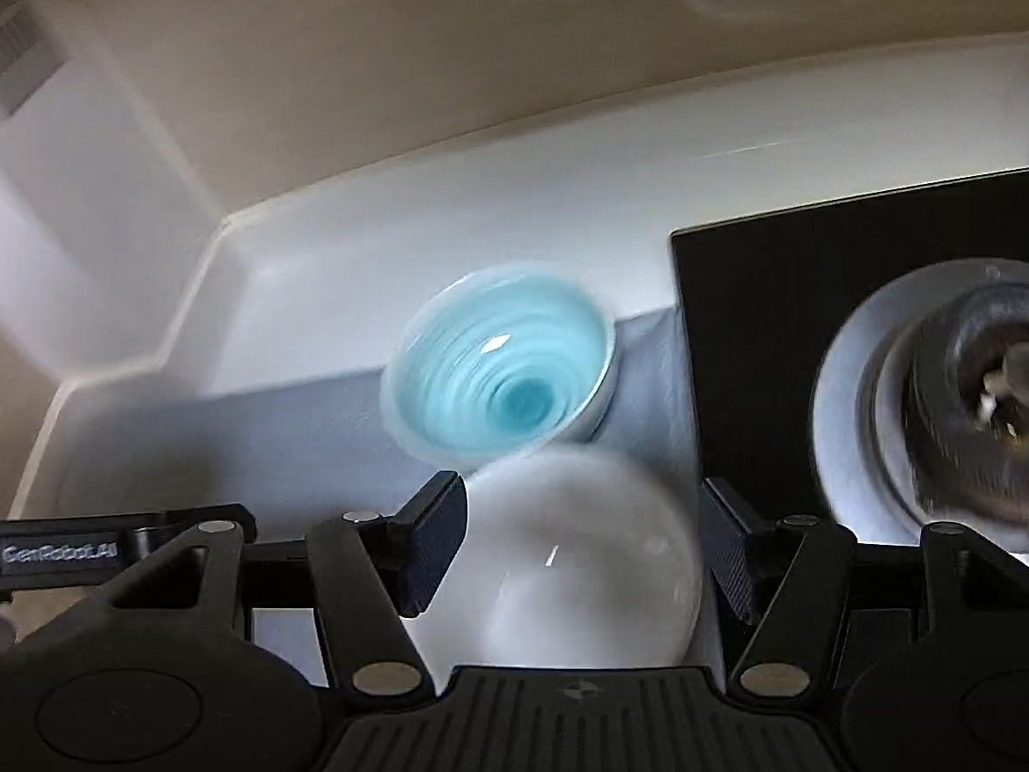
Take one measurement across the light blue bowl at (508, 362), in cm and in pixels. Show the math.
Physical size: about 12.2 cm
Edges: (381, 397), (613, 333)
Size in pixels = sqrt((613 - 381)^2 + (397 - 333)^2) = 241 px
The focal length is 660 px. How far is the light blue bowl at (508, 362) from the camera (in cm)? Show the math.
Depth = focal length * physical size / size in pixels = 660 * 12.2 / 241 = 33.4 cm
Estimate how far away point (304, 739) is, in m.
0.045
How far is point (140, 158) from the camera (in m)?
0.414
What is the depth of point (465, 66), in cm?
41.5
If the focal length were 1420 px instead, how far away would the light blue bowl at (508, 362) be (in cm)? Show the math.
Depth = focal length * physical size / size in pixels = 1420 * 12.2 / 241 = 71.9 cm
